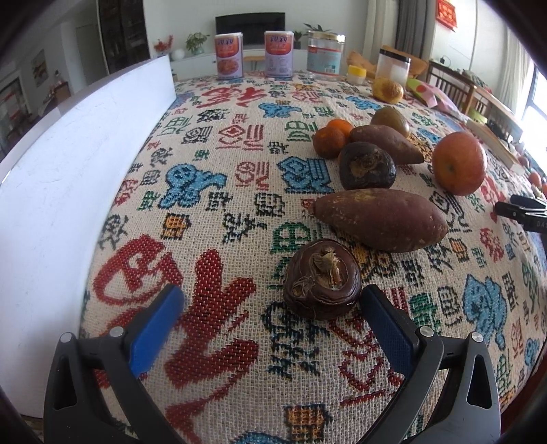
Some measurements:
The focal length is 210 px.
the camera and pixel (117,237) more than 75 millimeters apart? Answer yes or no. Yes.
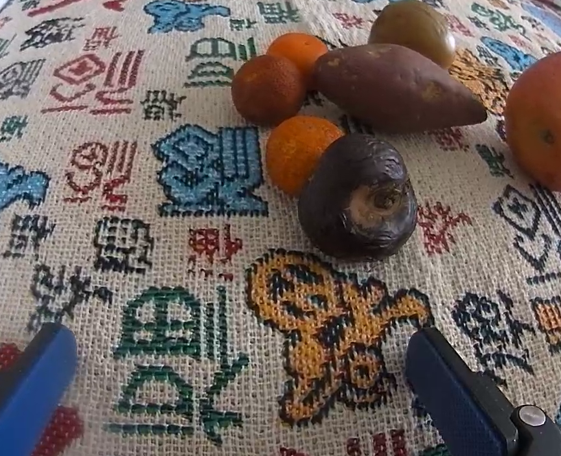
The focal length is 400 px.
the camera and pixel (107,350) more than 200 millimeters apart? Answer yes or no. No.
